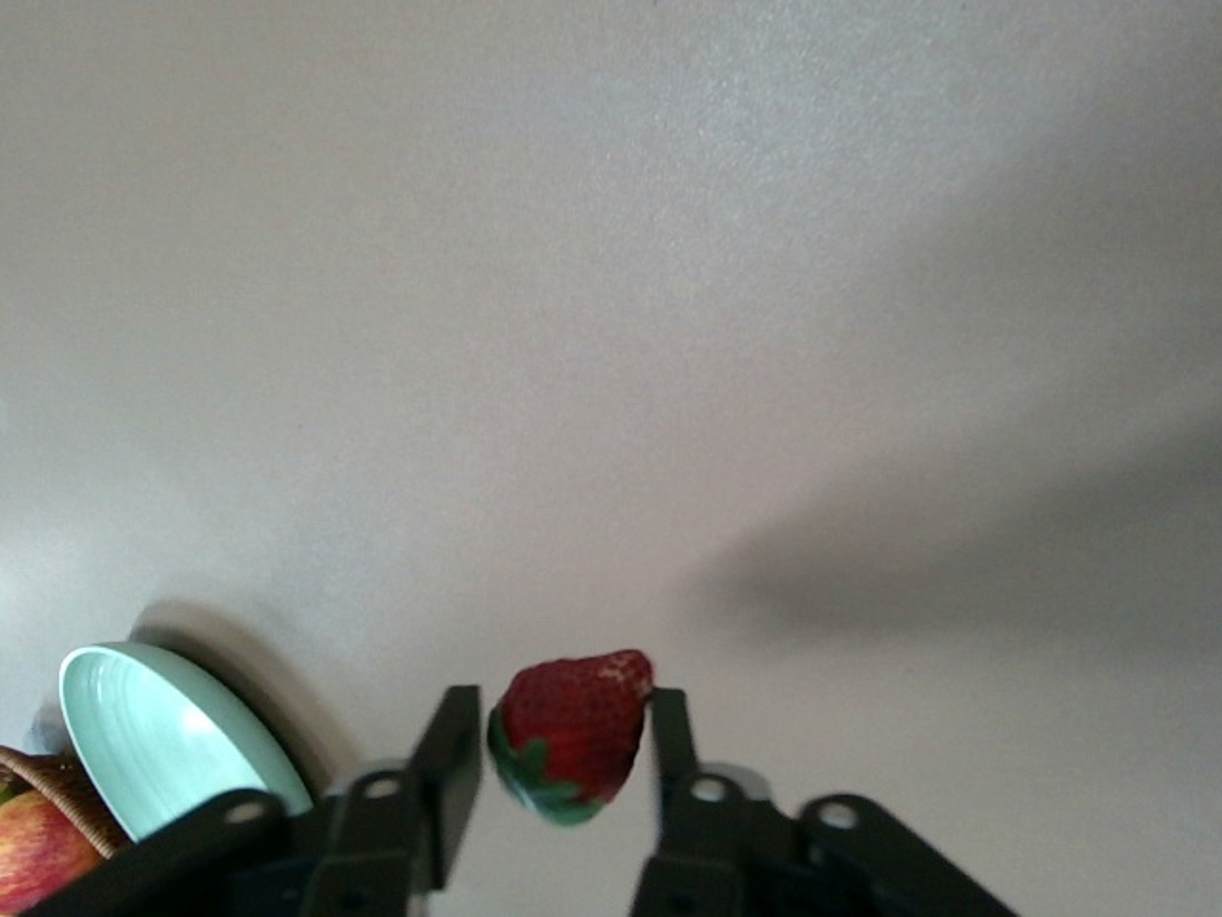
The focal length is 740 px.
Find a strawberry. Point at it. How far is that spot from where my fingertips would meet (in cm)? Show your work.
Where the fingertips would meet: at (567, 730), depth ≈ 16.4 cm
Strawberry: at (566, 725), depth ≈ 14.2 cm
Ahead = object depth - fingertip depth = 14.2 - 16.4 = -2.2 cm
Right of the fingertips ≈ 0.1 cm
Down from the fingertips ≈ -0.9 cm
Total distance = sqrt(ahead^2 + right^2 + down^2) = sqrt((-2.2)^2 + 0.1^2 + (-0.9)^2) = 2.4 cm
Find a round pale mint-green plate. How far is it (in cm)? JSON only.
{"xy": [167, 740], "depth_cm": 37.7}
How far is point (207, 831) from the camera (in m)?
0.102
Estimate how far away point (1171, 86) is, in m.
0.129
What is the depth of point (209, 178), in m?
0.247
